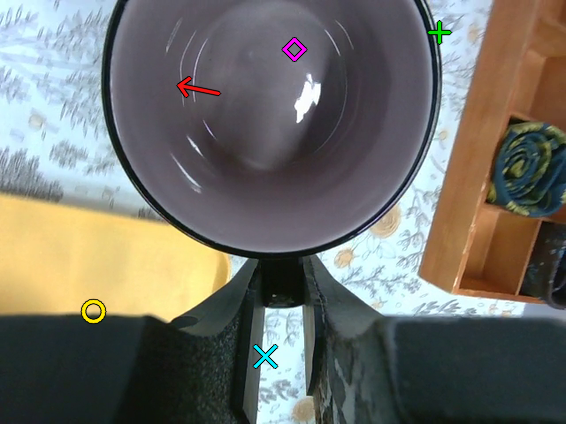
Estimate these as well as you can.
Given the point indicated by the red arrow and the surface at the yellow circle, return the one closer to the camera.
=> point indicated by the red arrow
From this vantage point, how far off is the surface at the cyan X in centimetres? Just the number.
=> 32.4
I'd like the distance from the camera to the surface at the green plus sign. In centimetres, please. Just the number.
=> 31.9
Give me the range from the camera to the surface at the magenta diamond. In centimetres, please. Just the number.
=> 13.4
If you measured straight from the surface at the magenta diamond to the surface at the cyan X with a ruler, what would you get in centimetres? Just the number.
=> 27.5
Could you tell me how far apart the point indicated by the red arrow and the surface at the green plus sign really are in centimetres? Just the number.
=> 29.7
